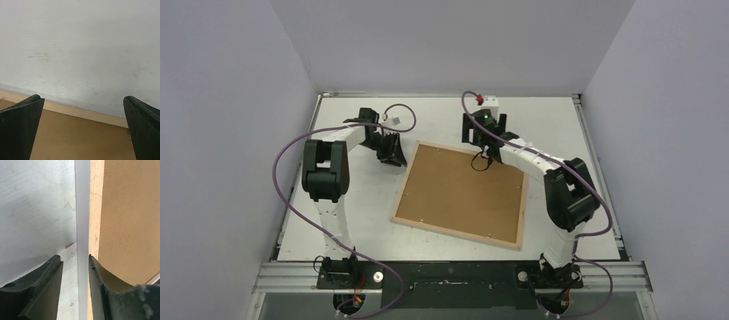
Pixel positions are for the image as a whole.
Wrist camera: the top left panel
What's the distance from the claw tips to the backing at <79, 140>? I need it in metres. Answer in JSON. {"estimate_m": 0.124}
